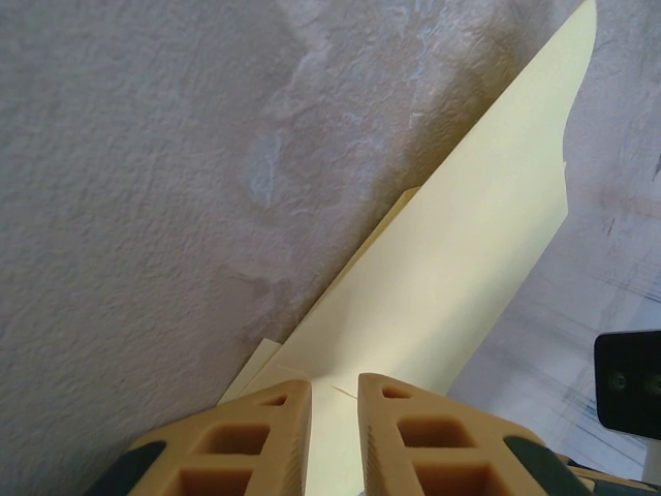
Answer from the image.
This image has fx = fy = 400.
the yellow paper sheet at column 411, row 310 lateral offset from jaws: 1 inch right
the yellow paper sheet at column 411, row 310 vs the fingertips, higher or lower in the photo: higher
